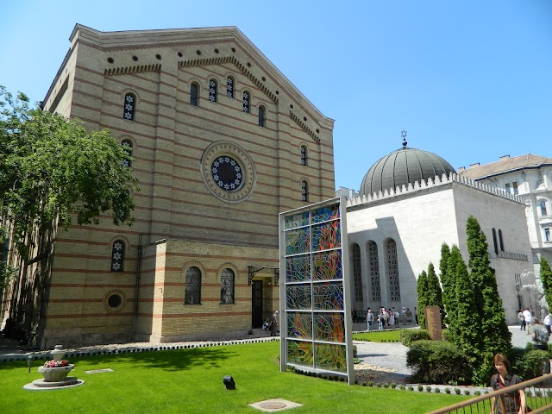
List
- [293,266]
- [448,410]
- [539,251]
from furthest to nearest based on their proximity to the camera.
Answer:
[539,251]
[293,266]
[448,410]

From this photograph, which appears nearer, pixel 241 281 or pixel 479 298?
pixel 479 298

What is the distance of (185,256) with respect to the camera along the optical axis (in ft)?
71.4

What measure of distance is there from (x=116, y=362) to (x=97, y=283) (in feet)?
24.2

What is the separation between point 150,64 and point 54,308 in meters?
16.2

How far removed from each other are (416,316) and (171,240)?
21.4m

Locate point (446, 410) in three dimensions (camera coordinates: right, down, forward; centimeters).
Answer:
(230, 274, 527)

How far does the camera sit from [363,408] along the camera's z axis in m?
9.27

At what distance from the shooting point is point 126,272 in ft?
74.6

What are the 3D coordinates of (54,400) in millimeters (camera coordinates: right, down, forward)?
(-5782, 5060, 10195)

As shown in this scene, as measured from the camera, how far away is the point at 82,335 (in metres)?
20.5

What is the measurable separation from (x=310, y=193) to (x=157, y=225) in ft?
44.6

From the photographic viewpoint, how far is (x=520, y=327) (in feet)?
96.9

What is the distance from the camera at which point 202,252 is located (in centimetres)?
2248

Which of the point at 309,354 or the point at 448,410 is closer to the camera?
the point at 448,410

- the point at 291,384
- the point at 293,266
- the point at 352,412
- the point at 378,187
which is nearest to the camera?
the point at 352,412

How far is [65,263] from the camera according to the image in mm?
20500

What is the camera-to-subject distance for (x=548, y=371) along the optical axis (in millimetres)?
12133

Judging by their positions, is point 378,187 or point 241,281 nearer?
point 241,281

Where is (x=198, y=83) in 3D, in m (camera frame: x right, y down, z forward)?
(-5.57, -8.94, 28.17)

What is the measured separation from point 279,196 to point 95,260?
45.4ft

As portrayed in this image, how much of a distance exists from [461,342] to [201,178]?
18897 mm

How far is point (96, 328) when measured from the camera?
834 inches
